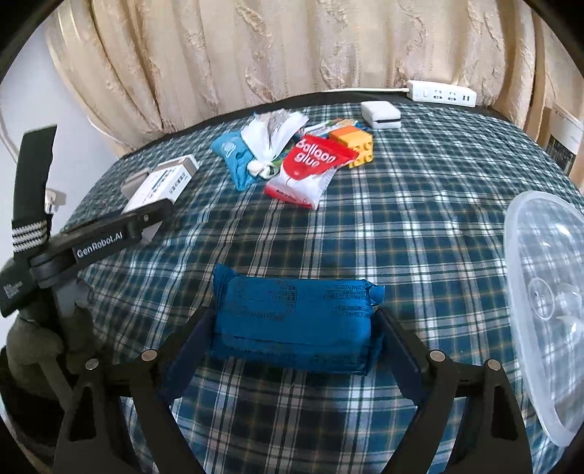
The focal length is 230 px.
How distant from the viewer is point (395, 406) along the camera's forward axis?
3.53 inches

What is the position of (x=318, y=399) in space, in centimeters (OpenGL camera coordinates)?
(1.4, -8.4, -10.3)

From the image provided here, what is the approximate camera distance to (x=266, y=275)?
0.528 feet

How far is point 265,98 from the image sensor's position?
1.465ft

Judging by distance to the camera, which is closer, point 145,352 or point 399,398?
point 145,352

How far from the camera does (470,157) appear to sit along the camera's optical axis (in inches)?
7.98

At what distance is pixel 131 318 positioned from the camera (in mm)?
159

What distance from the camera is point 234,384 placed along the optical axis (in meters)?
0.12

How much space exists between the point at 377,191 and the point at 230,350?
6.95 inches

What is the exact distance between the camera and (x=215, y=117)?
1.558 feet

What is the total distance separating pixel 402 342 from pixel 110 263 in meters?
0.31

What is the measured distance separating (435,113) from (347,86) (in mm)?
203

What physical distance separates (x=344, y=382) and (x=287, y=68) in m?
0.54

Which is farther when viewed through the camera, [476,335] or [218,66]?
[218,66]

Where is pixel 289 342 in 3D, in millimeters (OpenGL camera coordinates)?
(-1, -43, -97)

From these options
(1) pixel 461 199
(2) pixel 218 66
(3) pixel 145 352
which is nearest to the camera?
(3) pixel 145 352

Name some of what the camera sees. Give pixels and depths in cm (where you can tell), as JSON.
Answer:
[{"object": "clear plastic container", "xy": [548, 299]}, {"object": "small white box", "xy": [381, 114], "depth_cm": 25.6}, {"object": "dark blue packet", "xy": [292, 325], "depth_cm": 10.1}, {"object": "orange-yellow toy brick", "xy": [356, 146], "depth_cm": 20.4}, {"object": "white power strip", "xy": [442, 94], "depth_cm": 32.3}]

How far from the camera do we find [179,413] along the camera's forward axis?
0.10m
